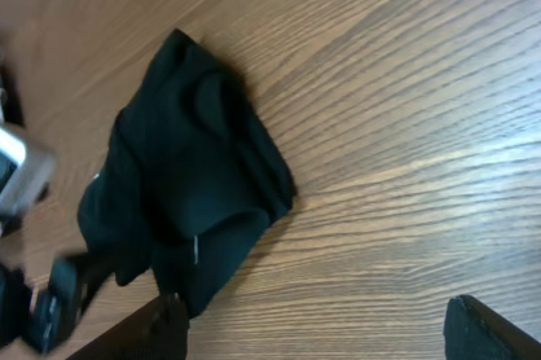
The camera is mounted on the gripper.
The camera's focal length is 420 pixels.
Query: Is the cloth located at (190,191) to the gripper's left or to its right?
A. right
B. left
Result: B
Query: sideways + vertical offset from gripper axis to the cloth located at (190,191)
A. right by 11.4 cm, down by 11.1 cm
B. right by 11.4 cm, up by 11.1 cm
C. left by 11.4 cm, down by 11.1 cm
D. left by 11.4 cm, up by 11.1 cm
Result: C
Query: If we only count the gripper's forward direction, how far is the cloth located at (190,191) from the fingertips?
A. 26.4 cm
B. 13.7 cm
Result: A
